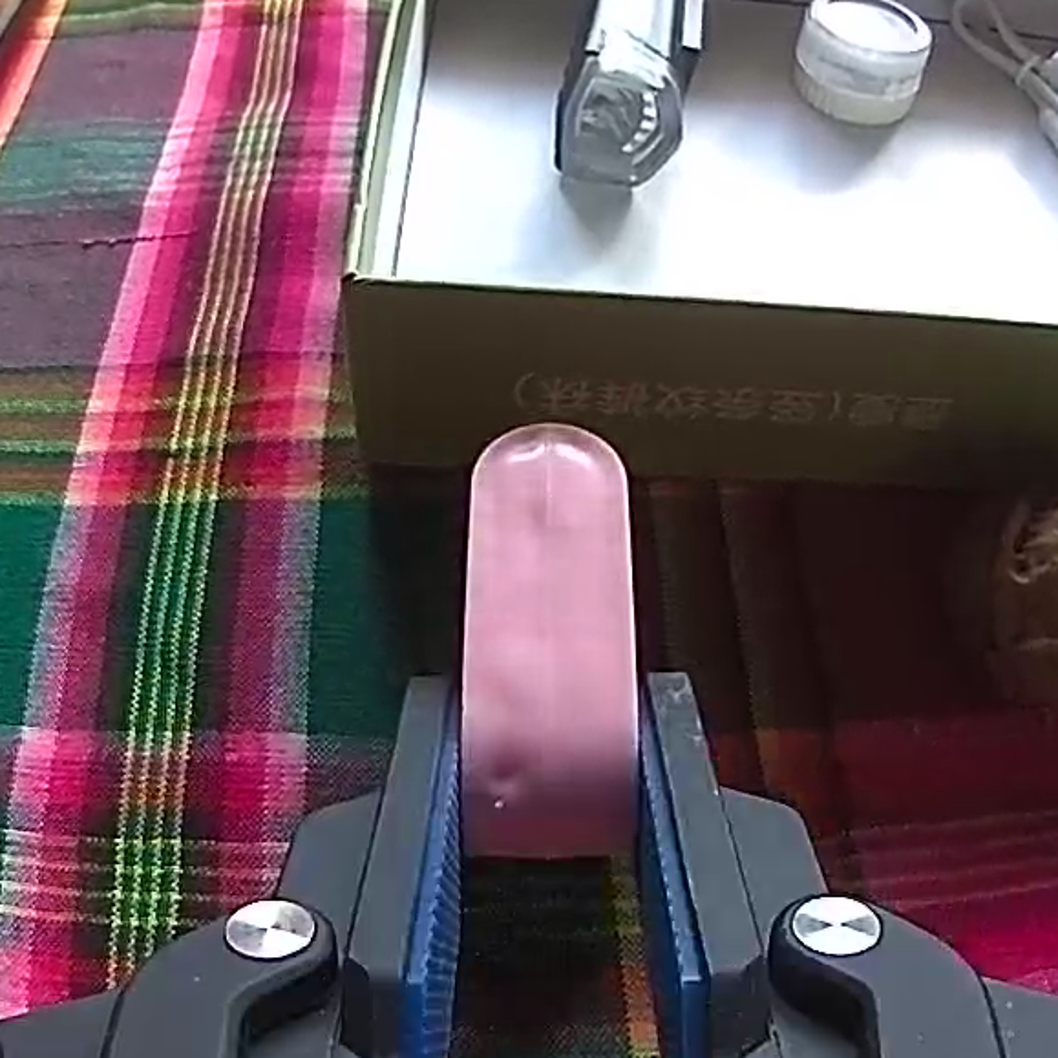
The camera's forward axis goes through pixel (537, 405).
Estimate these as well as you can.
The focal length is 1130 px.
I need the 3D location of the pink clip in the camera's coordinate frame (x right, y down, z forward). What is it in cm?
(0.1, 1.5, 11.9)
